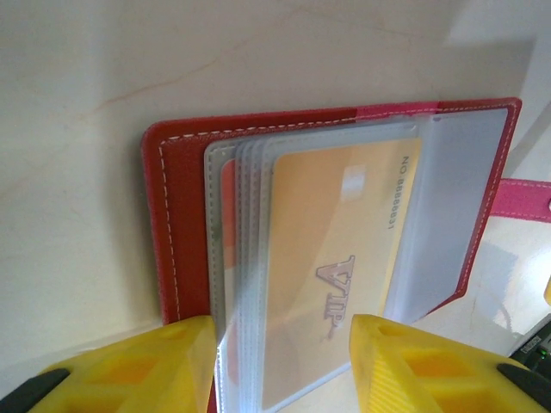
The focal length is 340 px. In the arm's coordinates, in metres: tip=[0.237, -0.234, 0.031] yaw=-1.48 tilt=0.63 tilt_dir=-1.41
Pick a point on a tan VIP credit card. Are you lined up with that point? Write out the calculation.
Tan VIP credit card: at (335, 259)
Going straight down, the gripper lands at: (263, 314)
Error right in the image ≈ 0.027 m
Error up in the image ≈ 0.009 m
Image right, in the arm's axes = (cos(yaw), sin(yaw)) = (cos(-1.48), sin(-1.48)) = (0.091, -0.996)
Image up, in the arm's axes = (-sin(yaw), cos(yaw)) = (0.996, 0.091)
Move = error right × image right + error up × image up = 0.027 × (0.091, -0.996) + 0.009 × (0.996, 0.091) = (0.011, -0.026) m
New position = tip + move = (0.237, -0.234) + (0.011, -0.026) = (0.248, -0.260) m
Length of the move = √(0.011² + (-0.026)²) = 0.028 m
Lined up (within 0.02 m)? 0.028 ≥ 0.02, so no
